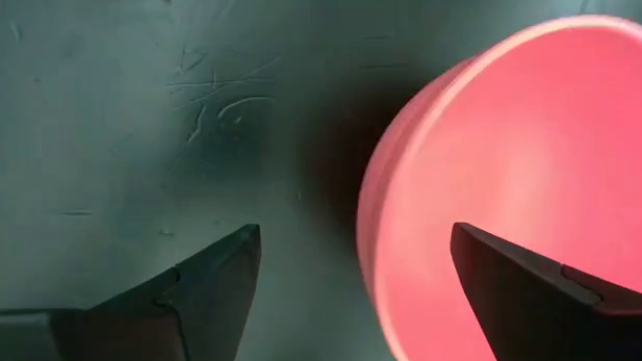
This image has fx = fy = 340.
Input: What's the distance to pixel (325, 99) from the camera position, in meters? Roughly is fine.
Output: 0.15 m
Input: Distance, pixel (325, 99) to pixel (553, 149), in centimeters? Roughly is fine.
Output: 10 cm
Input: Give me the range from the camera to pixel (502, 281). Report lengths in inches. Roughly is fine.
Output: 3 in
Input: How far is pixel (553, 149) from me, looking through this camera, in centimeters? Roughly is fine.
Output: 15 cm
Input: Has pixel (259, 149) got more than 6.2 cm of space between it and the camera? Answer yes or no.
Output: yes
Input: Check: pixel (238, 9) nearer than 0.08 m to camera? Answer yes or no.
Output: no
